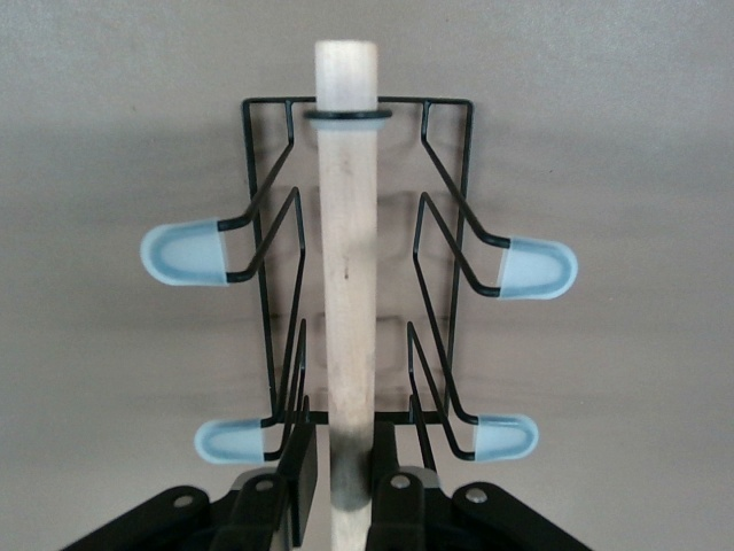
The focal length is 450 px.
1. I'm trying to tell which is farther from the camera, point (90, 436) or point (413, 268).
Point (90, 436).
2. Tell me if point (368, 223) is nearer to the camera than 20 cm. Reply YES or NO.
YES.
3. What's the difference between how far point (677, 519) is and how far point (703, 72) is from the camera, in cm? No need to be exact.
14 cm.
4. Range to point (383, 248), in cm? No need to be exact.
29 cm.
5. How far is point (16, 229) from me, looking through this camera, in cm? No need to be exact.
28 cm.
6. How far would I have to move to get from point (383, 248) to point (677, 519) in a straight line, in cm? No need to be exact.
37 cm.
